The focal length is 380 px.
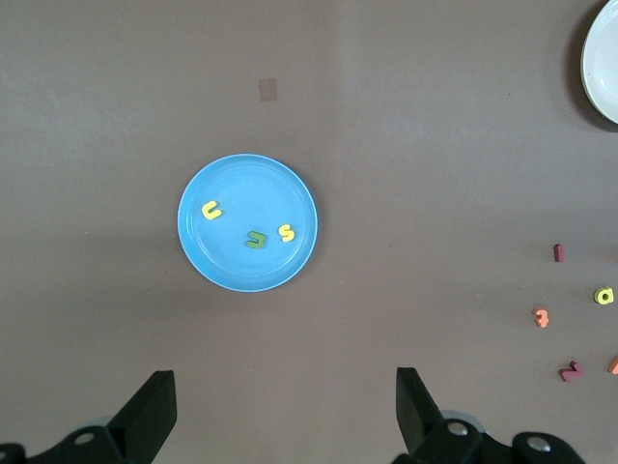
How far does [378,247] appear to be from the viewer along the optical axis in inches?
22.41

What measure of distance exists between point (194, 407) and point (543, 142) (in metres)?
0.681

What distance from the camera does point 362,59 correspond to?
0.520m

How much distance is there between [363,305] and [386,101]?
12.09 inches

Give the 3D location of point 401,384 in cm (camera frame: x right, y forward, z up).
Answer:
(3.4, 14.2, -5.6)

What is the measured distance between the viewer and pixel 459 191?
55.8 cm

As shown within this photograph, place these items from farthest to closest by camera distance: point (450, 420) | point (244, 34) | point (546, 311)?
point (546, 311)
point (244, 34)
point (450, 420)

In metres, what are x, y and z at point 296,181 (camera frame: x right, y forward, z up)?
(-0.021, 0.529, 0.077)

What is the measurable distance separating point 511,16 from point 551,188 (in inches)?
9.94

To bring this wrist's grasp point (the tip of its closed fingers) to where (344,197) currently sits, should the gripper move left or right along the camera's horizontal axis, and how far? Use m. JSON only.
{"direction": "right", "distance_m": 0.058}

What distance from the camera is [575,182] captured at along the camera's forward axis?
56.0cm

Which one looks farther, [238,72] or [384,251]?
[384,251]

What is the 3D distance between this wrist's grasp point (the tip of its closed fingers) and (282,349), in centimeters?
44.7

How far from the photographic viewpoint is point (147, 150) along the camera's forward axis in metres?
0.533

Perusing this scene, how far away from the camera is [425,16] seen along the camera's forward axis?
51.2 cm

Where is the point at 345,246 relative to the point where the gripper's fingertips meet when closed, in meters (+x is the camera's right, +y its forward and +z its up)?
(0.060, 0.403, 0.046)

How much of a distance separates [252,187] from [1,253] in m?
0.390

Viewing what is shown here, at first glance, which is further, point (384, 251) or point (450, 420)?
point (384, 251)

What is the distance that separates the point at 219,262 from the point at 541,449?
1.651 feet

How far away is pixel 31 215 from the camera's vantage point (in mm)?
545

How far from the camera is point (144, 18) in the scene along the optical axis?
1.647 ft

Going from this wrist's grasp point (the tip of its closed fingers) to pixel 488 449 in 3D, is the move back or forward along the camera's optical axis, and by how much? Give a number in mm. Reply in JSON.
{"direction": "back", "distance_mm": 64}

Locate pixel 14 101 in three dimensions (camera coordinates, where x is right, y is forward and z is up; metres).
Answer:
(-0.413, 0.517, 0.187)

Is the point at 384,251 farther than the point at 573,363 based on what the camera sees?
No

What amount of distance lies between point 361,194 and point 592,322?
0.434 m

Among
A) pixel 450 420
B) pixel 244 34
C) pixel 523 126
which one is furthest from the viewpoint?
pixel 523 126

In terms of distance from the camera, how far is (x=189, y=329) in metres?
0.583
